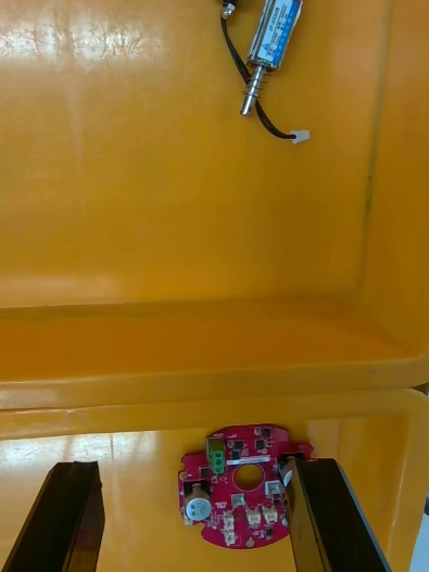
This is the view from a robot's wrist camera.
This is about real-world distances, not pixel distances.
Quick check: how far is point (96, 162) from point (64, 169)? About 1.6 centimeters
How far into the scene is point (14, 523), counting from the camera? About 28.3 centimeters
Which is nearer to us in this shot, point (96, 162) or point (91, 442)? Point (96, 162)
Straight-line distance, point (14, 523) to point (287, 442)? About 19.0 centimeters
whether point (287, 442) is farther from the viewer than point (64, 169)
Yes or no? Yes
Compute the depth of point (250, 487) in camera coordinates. About 28.5 centimeters
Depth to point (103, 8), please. About 18.5 centimeters
